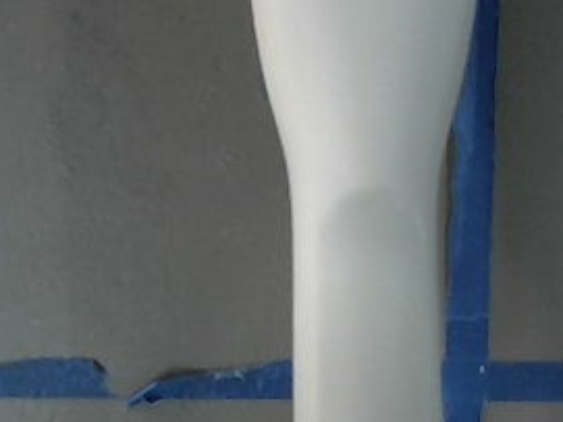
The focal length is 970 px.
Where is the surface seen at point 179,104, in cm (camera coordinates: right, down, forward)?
(-2.2, -2.3, 21.3)

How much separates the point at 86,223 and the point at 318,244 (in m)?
0.086

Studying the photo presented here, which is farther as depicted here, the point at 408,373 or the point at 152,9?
the point at 152,9

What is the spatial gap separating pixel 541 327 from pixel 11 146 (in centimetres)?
12.6

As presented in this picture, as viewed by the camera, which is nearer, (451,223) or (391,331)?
(391,331)

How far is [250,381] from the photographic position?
0.732ft

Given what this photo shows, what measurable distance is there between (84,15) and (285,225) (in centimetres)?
6.3

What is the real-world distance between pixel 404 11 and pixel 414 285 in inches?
1.66

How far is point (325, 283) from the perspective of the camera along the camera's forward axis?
146mm

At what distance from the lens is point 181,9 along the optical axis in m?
0.209

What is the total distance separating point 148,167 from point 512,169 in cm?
8.0

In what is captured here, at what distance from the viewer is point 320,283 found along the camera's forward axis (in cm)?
14.7

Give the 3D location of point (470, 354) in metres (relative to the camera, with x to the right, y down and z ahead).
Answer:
(0.043, 0.033, 0.219)

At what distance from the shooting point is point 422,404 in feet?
0.474

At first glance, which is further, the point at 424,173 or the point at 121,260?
the point at 121,260

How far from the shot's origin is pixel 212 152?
0.703 ft

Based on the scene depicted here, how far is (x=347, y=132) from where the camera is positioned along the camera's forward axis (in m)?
0.149

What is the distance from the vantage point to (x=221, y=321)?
221mm

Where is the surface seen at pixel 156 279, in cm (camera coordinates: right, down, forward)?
(-2.8, 1.6, 22.0)

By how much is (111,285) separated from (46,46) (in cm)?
5.5

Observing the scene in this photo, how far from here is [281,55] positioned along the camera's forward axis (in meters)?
0.154
